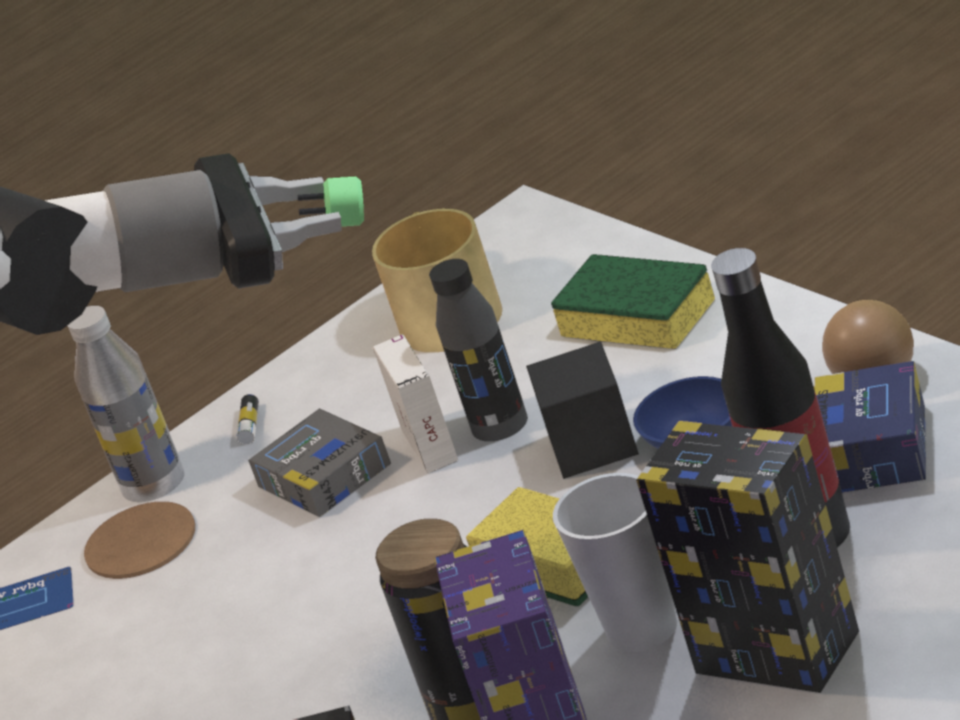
the box at pixel [749, 554] vs the mug at pixel [413, 263] closest: box
deeper of the point at [602, 582] and the point at [324, 363]: point at [324, 363]
farther from camera (the bottle at pixel [476, 354] vs the point at [105, 465]): point at [105, 465]
the point at [141, 438] distance to camera (m): 2.5
d(the bottle at pixel [476, 354], the box at pixel [749, 554]) (m): 0.4
the point at [228, 441] observed depth (m): 2.6
